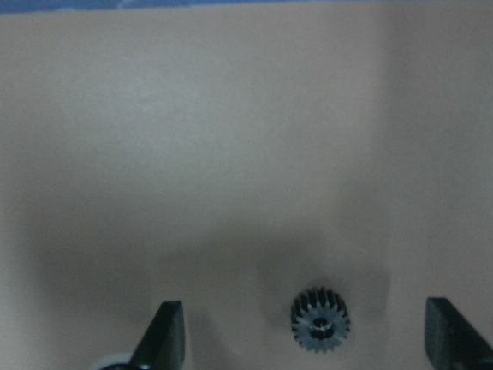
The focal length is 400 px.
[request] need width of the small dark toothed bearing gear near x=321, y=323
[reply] 0.8 inches
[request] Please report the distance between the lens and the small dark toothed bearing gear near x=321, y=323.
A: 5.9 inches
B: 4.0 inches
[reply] A
